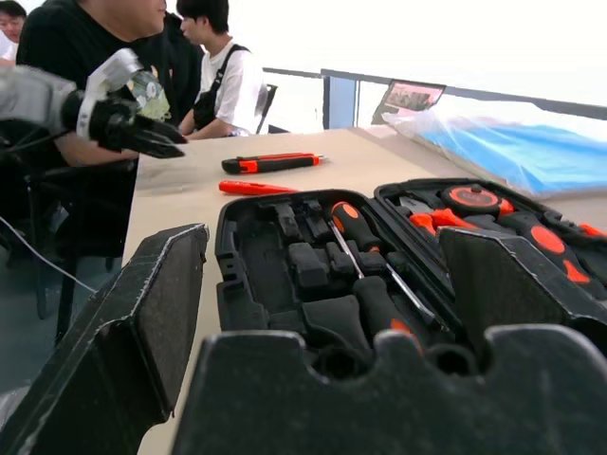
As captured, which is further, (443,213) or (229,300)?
(443,213)

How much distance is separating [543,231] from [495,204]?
0.062 m

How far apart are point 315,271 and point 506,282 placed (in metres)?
0.184

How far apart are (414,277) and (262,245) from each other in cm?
12.5

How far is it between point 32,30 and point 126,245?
758mm

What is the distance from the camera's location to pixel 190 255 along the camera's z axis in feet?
0.285

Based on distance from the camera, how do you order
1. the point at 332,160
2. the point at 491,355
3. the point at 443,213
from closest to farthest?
the point at 491,355, the point at 443,213, the point at 332,160

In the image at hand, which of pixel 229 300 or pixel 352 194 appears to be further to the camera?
pixel 352 194

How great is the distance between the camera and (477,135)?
626 millimetres

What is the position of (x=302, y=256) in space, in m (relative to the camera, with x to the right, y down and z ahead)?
(0.003, 0.023, 0.266)

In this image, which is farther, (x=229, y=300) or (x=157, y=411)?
(x=229, y=300)

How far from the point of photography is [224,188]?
1.429 ft

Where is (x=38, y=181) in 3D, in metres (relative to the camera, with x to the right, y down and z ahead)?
(-0.645, -0.105, 0.918)

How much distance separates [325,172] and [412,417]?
1.573 feet

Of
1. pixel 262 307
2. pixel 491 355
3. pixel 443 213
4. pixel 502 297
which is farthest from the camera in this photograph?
pixel 443 213

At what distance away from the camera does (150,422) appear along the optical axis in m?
0.066

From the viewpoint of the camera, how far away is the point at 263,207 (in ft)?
1.148

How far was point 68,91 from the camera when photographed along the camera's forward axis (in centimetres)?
45.4

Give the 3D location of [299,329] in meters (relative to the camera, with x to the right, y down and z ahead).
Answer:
(0.001, 0.060, 0.212)

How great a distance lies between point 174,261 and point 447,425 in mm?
56

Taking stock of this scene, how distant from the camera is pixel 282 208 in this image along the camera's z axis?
0.344 meters

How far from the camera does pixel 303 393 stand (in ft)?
0.146

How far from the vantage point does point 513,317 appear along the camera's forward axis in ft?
0.226
